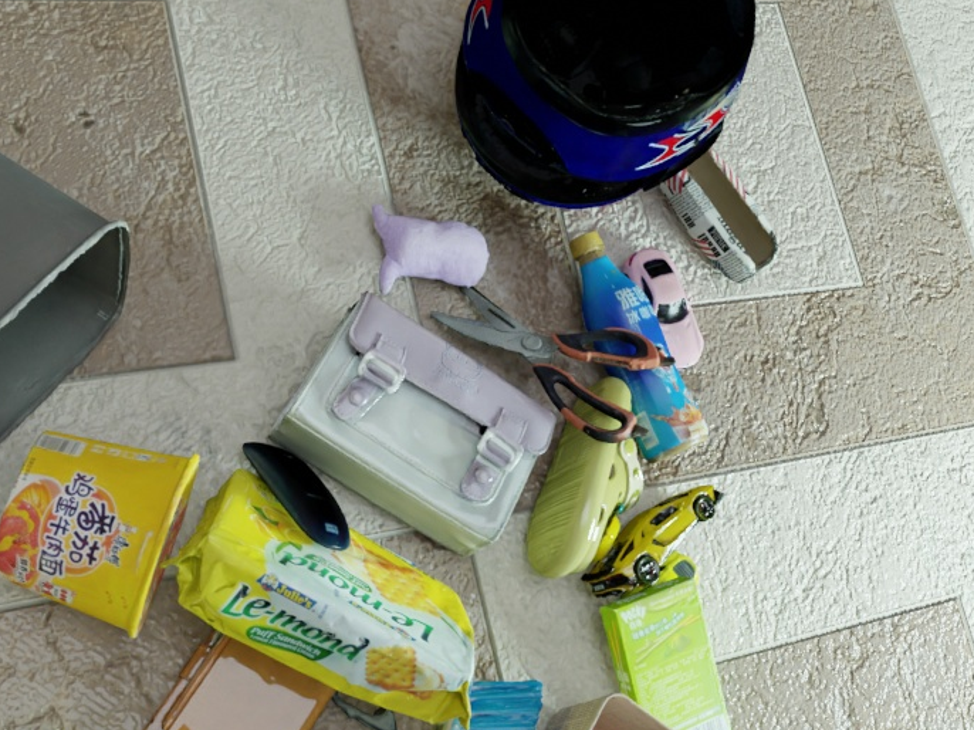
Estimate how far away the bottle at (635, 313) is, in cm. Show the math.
Edges: (578, 235), (677, 455)
Real size ≈ 22.1 cm
Apparent size = sqrt((677 - 578)^2 + (455 - 235)^2) = 241 px
Focal length ≈ 1300 px
Distance = focal length * real size / apparent size = 1300 * 22.1 / 241 = 119.2 cm
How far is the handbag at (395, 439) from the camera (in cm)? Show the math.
Edges: (311, 367), (518, 501)
Real size ≈ 20.4 cm
Apparent size = sqrt((518 - 311)^2 + (501 - 367)^2) = 247 px
Distance = focal length * real size / apparent size = 1300 * 20.4 / 247 = 107.4 cm
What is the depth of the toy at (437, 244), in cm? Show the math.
Edges: (382, 249), (488, 249)
Real size ≈ 9.4 cm
Apparent size = 488 - 382 = 106 px
Distance = focal length * real size / apparent size = 1300 * 9.4 / 106 = 115.3 cm
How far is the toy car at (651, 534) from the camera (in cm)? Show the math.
Edges: (581, 577), (716, 509)
Real size ≈ 13.2 cm
Apparent size = sqrt((716 - 581)^2 + (577 - 509)^2) = 151 px
Distance = focal length * real size / apparent size = 1300 * 13.2 / 151 = 113.6 cm
